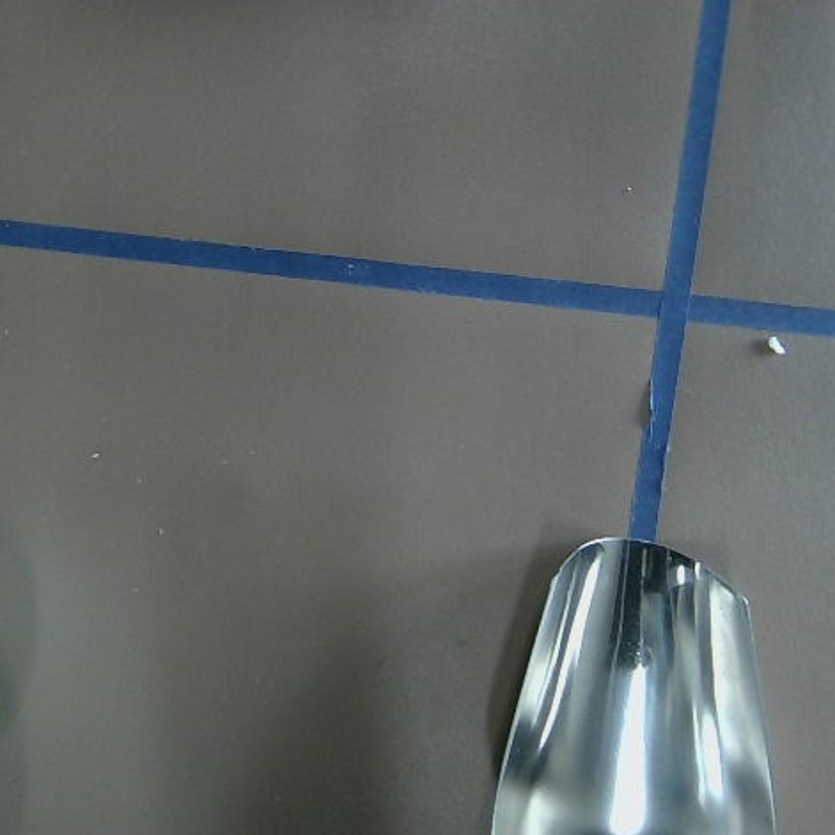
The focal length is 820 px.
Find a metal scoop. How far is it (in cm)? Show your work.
Position in the image: (639, 743)
Edge pixels: (520, 694), (759, 694)
Span in the image = 759 - 520 = 239 px
Real span ≈ 8.8 cm
Depth = focal length × real span / span in the image = 820 × 8.8 / 239 = 30.2 cm
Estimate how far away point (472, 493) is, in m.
0.317
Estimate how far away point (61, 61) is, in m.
0.320
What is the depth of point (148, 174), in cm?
32.0
